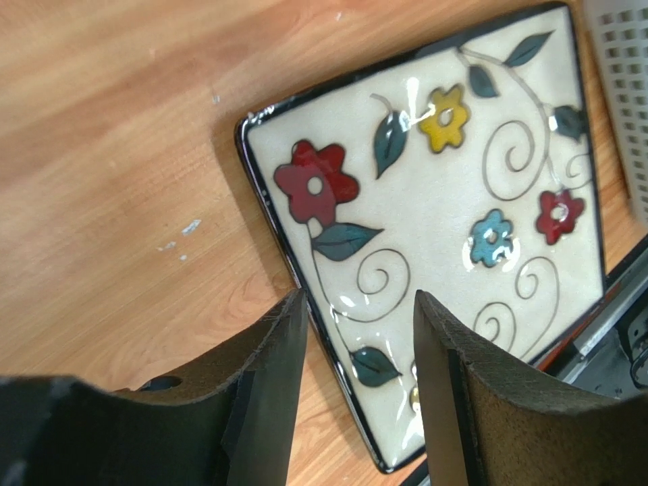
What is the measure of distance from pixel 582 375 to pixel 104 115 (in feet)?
1.234

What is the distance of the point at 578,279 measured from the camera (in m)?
0.297

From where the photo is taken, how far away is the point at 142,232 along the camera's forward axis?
0.184 metres

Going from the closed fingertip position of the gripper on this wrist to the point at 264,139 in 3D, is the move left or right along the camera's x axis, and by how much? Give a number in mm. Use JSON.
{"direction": "left", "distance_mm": 36}

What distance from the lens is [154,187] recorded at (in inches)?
7.19

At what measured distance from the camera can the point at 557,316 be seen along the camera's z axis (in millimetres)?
294

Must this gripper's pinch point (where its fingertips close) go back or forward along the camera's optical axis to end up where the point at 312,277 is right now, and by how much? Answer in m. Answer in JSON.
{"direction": "forward", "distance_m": 0.051}

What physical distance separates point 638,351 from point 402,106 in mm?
326

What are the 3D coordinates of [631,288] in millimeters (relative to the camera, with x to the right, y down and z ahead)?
(264, 39, 351)

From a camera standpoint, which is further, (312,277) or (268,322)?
(312,277)

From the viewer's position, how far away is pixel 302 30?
0.639ft

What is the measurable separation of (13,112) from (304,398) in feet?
0.574

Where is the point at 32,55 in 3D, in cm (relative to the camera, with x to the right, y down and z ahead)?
(-9.9, -6.4, 15.8)

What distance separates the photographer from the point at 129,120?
174 millimetres

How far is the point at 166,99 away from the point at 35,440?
166mm

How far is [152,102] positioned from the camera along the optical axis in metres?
0.176

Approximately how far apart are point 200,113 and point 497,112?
0.159 metres

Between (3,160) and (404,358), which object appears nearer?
(3,160)

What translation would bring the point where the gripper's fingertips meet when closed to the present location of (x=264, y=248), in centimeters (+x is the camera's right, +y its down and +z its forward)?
(-4.0, -1.8, 5.9)

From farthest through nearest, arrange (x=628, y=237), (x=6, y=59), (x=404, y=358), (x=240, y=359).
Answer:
1. (x=628, y=237)
2. (x=404, y=358)
3. (x=6, y=59)
4. (x=240, y=359)

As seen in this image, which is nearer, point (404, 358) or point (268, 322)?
point (268, 322)

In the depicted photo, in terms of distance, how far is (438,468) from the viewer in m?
0.094

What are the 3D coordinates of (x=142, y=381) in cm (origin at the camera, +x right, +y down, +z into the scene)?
(-7.8, 6.0, 19.6)

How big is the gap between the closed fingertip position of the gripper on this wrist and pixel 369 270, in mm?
73

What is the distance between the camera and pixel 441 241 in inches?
9.41

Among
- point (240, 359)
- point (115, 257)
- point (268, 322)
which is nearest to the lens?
point (240, 359)

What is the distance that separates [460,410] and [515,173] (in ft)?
0.699
